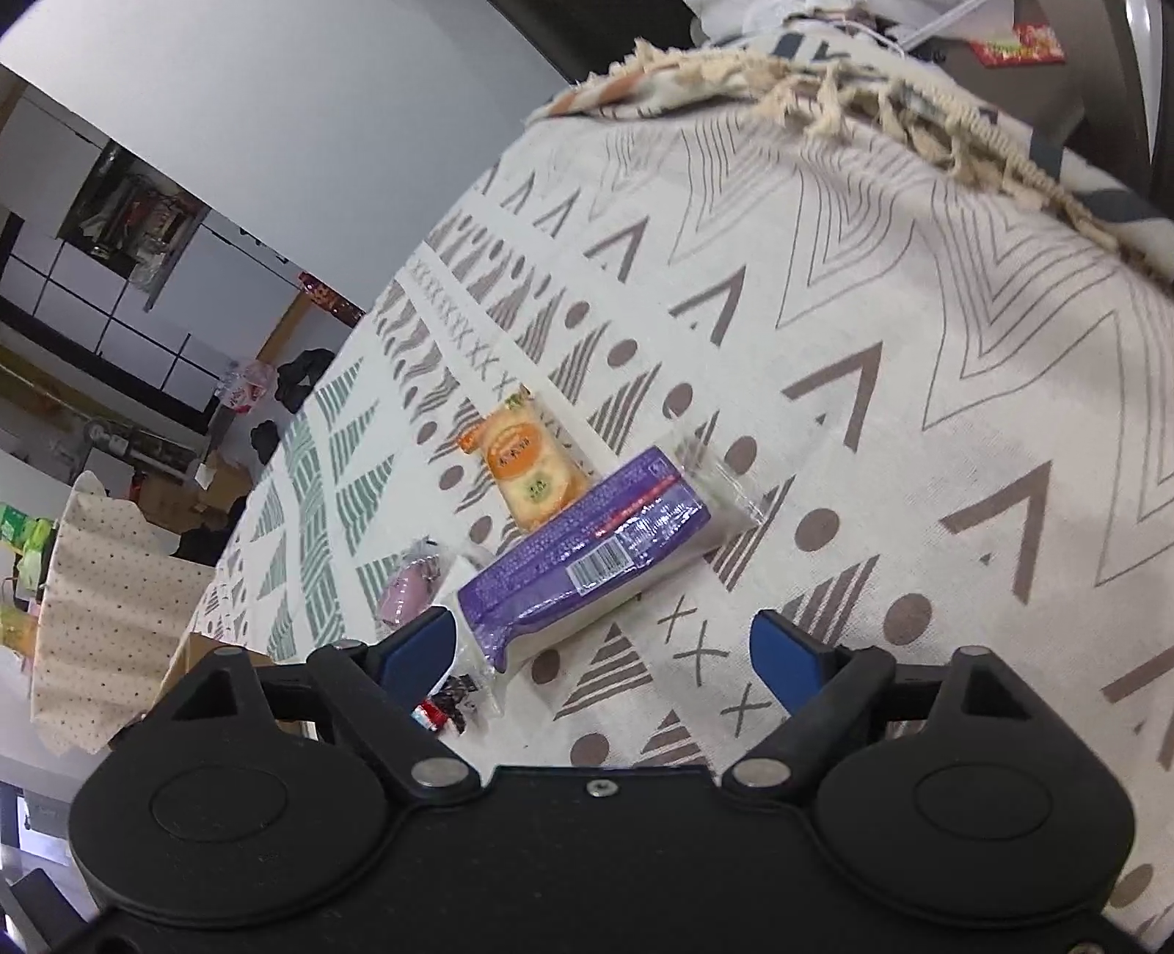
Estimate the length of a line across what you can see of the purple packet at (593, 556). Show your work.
True size ≈ 9.8 cm
Endpoints: (476, 641), (690, 486)
Size in the image = √((690 − 476)² + (641 − 486)²) = 264 px
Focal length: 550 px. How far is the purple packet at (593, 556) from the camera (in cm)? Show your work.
Distance = focal length × true size / size in the image = 550 × 9.8 / 264 = 20.4 cm
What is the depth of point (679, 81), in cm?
24.4
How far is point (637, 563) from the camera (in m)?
0.187
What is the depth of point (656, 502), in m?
0.197
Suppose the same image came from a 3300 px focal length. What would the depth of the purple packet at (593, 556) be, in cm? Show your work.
Distance = focal length × true size / size in the image = 3300 × 9.8 / 264 = 122.5 cm
